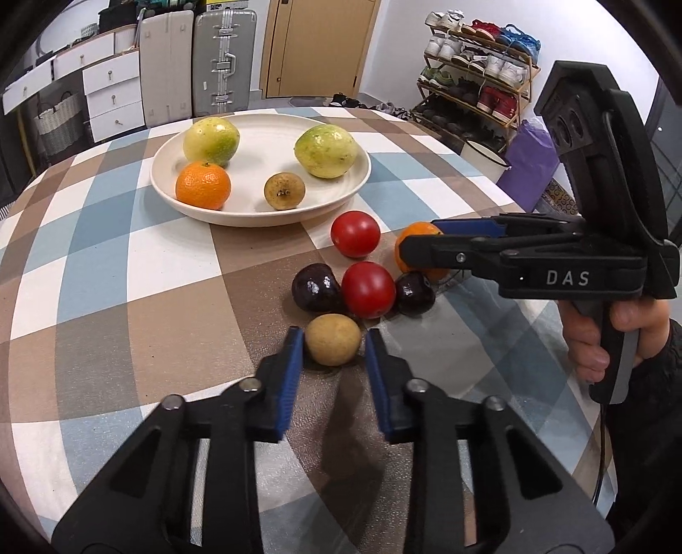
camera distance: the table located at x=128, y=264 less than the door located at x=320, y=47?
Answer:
yep
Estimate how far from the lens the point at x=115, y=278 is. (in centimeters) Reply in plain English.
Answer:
The camera is separated from the point at x=115, y=278 by 12.9 centimeters.
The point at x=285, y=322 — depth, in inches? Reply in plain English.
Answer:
Relative to the camera, the point at x=285, y=322 sits at a depth of 5.5 inches.
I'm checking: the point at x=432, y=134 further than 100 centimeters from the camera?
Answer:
yep
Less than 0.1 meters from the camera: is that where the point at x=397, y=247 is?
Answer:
nope
